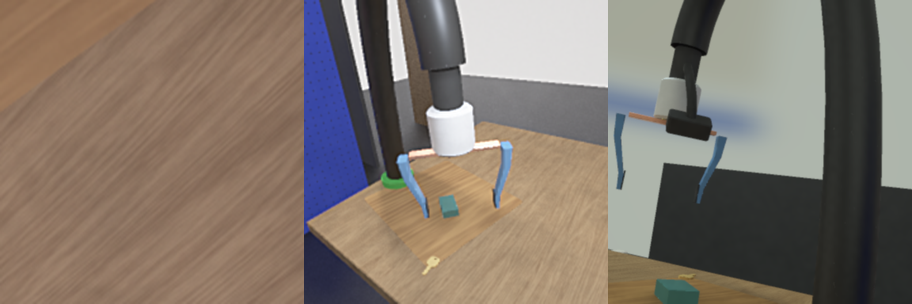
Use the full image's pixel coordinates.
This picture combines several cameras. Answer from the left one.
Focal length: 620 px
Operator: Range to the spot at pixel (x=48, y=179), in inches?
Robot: 9.1
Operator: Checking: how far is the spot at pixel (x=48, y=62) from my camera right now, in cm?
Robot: 21.1
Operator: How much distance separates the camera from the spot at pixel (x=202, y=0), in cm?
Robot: 20.9
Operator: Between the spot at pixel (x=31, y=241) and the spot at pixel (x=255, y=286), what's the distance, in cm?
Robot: 10.3
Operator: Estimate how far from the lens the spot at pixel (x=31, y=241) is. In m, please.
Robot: 0.244
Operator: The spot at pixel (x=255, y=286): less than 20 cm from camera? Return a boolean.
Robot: false
